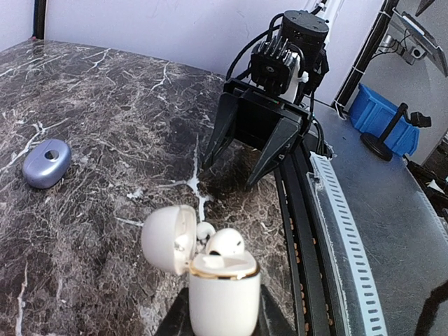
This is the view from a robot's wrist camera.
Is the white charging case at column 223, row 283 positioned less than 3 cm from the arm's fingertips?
no

